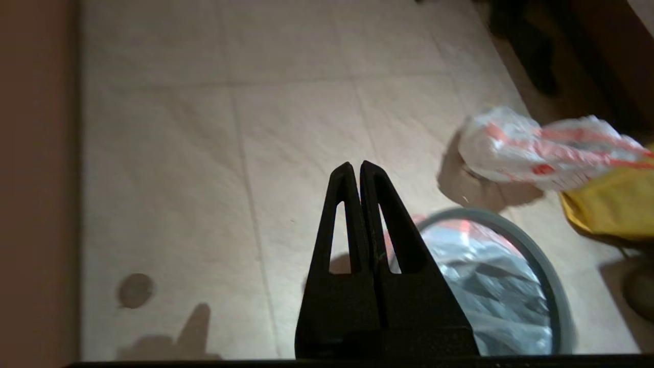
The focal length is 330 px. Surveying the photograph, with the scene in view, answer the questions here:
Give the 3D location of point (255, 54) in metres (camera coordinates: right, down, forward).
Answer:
(-0.191, -0.354, 0.873)

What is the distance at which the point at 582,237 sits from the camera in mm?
845

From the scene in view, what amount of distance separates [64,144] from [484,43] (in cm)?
120.5

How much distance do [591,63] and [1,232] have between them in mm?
1491

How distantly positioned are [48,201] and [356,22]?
0.904 meters

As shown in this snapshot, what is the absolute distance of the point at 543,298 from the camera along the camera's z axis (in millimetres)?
453

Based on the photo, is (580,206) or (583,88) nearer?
(580,206)

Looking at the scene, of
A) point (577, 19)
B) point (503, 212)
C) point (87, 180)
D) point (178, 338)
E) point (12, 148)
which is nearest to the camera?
point (12, 148)

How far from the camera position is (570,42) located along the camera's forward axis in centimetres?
115.6

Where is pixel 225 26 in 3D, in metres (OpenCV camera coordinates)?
(-0.278, -0.436, 0.889)

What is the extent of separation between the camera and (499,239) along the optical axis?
0.464m

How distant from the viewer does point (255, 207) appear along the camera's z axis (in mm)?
689

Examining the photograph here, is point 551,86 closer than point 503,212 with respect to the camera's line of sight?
No

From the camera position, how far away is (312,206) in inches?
27.98

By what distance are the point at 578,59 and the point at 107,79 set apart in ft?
4.778

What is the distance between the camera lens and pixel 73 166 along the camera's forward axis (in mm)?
615

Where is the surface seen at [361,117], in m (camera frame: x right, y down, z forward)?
(0.086, -0.185, 0.861)

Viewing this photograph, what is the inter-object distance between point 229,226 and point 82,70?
0.492 m

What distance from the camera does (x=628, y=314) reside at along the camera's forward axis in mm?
782

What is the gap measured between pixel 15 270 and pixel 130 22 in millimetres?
664

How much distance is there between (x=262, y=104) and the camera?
0.809 meters

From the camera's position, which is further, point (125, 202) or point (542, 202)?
point (542, 202)

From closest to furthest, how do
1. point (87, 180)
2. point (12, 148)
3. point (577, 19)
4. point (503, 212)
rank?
point (12, 148) → point (87, 180) → point (503, 212) → point (577, 19)
